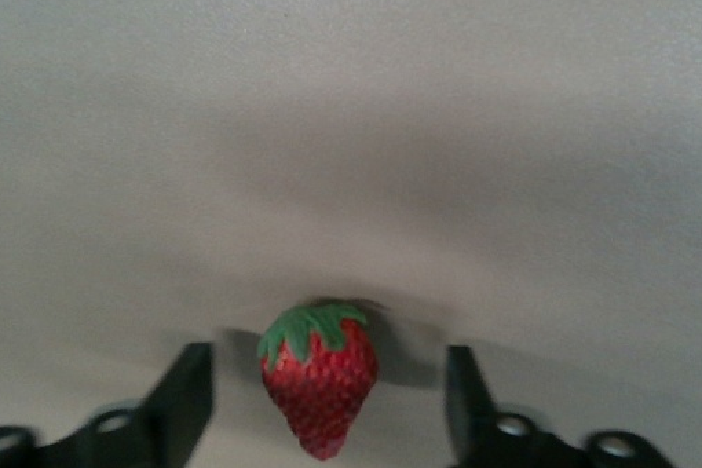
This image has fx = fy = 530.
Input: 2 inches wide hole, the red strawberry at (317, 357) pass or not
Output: Yes.
